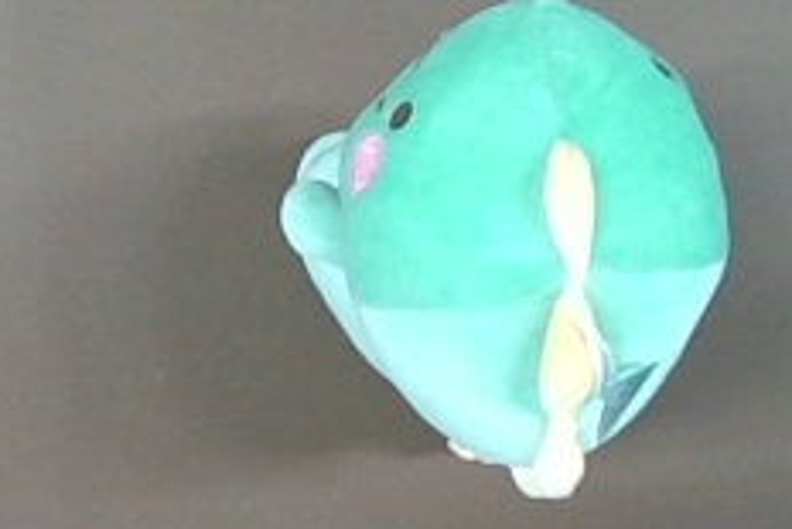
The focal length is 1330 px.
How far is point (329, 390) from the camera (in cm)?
51.9
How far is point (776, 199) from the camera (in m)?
0.496
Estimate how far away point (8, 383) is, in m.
0.525
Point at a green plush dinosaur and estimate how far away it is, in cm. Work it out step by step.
Position in the image: (510, 230)
Endpoints: (382, 374), (686, 89)
Size in the image = √((686 − 382)² + (374 − 89)²) = 417 px
Actual size ≈ 11.0 cm
Depth = focal length × actual size / size in the image = 1330 × 11.0 / 417 = 35.1 cm
